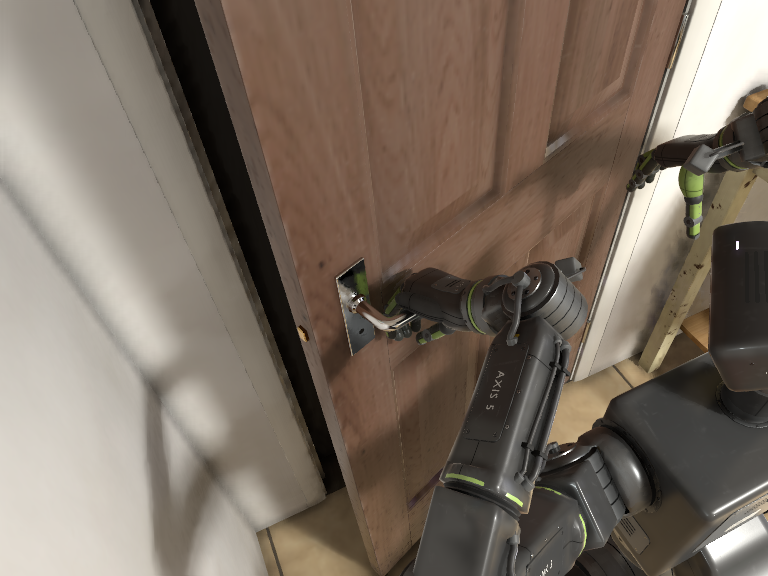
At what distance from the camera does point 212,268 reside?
85.2 cm

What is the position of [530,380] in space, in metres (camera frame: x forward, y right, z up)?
(0.497, 0.126, -0.079)

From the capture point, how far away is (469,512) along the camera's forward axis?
17.61 inches

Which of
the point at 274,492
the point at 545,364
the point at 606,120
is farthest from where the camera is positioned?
the point at 274,492

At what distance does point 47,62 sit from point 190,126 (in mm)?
191

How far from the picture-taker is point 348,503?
1552 mm

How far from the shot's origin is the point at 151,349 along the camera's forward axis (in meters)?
0.912

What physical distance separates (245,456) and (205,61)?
819 mm

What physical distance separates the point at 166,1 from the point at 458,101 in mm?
375

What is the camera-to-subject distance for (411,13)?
1.678ft

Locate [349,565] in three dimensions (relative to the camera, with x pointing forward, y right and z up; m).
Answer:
(1.450, -0.086, -0.694)

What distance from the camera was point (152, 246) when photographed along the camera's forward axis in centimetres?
78.3

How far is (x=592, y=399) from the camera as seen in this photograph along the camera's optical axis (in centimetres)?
169.9

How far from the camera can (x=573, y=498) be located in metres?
0.631

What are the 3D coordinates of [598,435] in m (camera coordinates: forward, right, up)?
(0.716, 0.265, -0.182)

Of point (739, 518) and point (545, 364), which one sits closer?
point (545, 364)

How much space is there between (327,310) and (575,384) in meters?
1.284

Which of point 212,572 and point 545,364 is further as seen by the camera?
point 212,572

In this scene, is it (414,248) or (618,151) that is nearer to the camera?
(414,248)

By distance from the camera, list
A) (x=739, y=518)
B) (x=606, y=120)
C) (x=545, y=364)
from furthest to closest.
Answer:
(x=606, y=120) > (x=739, y=518) > (x=545, y=364)

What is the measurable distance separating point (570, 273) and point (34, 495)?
53.8 centimetres

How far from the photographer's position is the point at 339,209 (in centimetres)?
57.5

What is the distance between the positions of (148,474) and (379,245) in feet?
1.410
